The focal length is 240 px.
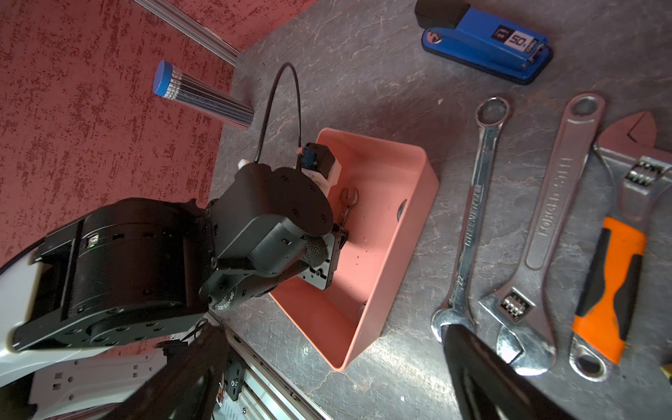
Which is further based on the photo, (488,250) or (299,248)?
(488,250)

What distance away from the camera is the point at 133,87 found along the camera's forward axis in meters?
0.617

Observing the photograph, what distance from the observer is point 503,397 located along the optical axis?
0.065 m

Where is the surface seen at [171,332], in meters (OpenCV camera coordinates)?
(-0.110, 0.081, 0.161)

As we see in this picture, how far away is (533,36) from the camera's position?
22.4 centimetres

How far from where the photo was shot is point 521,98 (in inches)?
9.93

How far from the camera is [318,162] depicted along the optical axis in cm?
26.4

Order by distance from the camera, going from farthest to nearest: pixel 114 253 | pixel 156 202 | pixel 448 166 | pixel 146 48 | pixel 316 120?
pixel 146 48, pixel 316 120, pixel 448 166, pixel 156 202, pixel 114 253

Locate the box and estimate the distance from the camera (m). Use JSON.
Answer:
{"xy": [418, 189], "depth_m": 0.236}

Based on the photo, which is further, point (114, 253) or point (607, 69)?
point (607, 69)

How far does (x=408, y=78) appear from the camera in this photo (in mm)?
345

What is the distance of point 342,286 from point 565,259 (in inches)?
9.93

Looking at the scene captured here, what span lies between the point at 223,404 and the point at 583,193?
2.204ft

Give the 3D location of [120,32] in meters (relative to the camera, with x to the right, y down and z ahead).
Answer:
(-0.529, -0.405, 0.587)

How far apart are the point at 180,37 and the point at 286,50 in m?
0.365

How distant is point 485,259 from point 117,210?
32.5cm

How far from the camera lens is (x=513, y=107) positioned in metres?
0.256

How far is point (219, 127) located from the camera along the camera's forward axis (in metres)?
0.790
